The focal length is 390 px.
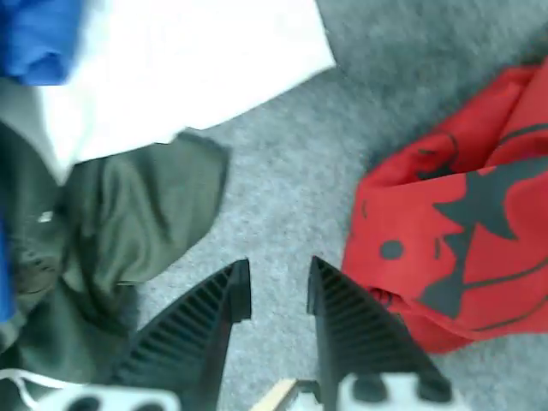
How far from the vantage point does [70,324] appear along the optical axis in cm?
20.1

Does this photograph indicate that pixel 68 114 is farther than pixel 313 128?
No

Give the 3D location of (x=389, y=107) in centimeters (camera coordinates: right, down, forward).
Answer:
(6.2, -5.3, 20.7)

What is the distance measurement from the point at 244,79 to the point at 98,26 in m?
0.069

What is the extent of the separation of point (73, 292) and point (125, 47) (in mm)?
127

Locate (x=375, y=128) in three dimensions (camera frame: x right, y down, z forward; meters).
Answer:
(0.056, -0.043, 0.210)

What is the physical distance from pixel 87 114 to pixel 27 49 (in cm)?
3.8

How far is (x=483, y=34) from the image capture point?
19.5cm

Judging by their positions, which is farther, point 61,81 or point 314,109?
point 314,109

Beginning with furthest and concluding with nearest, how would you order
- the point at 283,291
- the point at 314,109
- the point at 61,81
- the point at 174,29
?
the point at 283,291
the point at 314,109
the point at 174,29
the point at 61,81

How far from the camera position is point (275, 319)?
9.52 inches

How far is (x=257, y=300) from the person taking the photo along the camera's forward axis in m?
0.239

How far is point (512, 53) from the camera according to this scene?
7.78 inches

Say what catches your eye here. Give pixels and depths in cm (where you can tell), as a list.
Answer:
- blue shirt (38, 35): 14.9 cm
- dark shirt (121, 232): 21.2 cm
- red shirt (454, 241)
- white shirt (181, 69): 18.7 cm

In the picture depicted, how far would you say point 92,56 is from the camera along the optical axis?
17.4 cm

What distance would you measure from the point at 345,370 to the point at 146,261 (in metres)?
0.159

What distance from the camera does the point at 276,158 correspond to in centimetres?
21.5

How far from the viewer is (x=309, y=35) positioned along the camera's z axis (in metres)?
0.194
